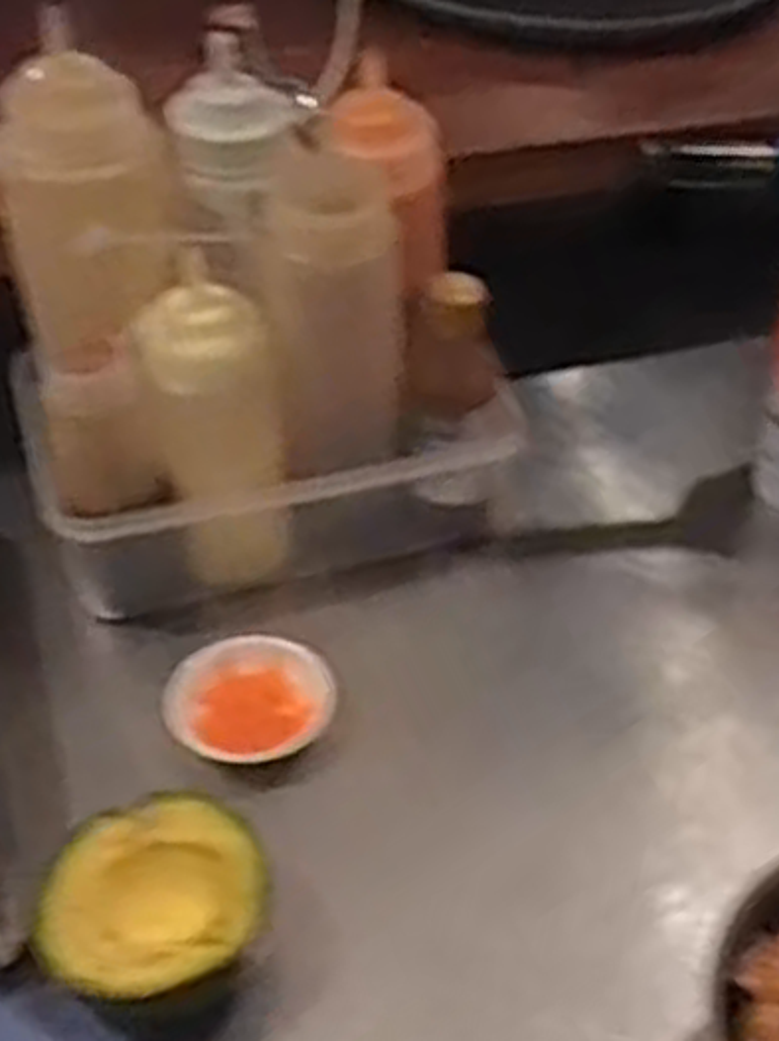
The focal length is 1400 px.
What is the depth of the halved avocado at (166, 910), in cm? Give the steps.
Edge pixels: (37, 904), (269, 904)
True size ≈ 9.9 cm
Size in pixels = 269 - 37 = 232 px
Distance = focal length × true size / size in pixels = 1400 × 9.9 / 232 = 59.7 cm
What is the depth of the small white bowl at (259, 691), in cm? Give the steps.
Edge pixels: (161, 699), (337, 699)
True size ≈ 8.8 cm
Size in pixels = 337 - 161 = 176 px
Distance = focal length × true size / size in pixels = 1400 × 8.8 / 176 = 70.0 cm
